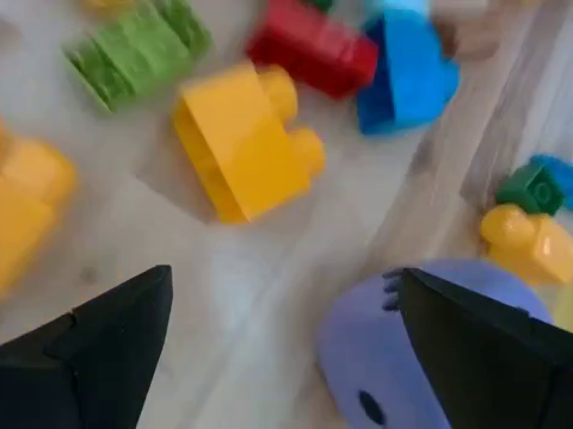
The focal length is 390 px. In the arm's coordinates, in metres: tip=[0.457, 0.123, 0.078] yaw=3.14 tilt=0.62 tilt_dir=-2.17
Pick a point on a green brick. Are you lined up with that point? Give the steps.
Green brick: pixel (530, 190)
Spot straight below the gripper: (205, 276)
Gap right in the image: about 0.217 m
Gap up in the image: about 0.057 m
Image right, in the arm's axes = (cos(yaw), sin(yaw)) = (cos(3.14), sin(3.14)) = (-1.000, 0.002)
Image up, in the arm's axes = (-sin(yaw), cos(yaw)) = (-0.002, -1.000)
Move = gap right * image right + gap up * image up = 0.217 * (-1.000, 0.002) + 0.057 * (-0.002, -1.000) = (-0.217, -0.057) m
New position = tip + move = (0.457, 0.123) + (-0.217, -0.057) = (0.240, 0.066) m
Distance to move = sqrt((-0.217)^2 + (-0.057)^2) = 0.224 m
Lined up (within 0.02 m)? 0.224 >= 0.02, so no
